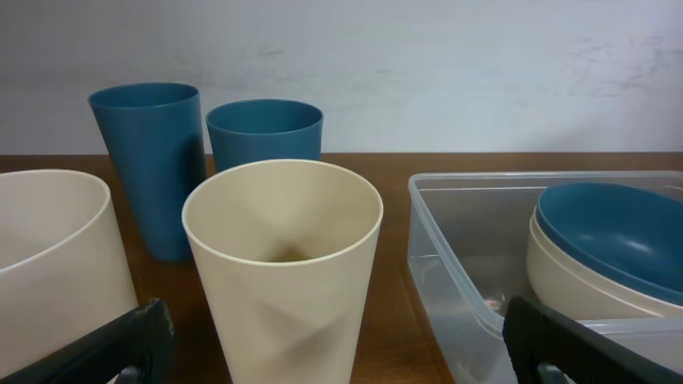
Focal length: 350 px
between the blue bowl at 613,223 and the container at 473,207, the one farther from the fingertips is the blue bowl.
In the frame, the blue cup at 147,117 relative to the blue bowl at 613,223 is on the left.
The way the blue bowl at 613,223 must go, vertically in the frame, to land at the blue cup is up.
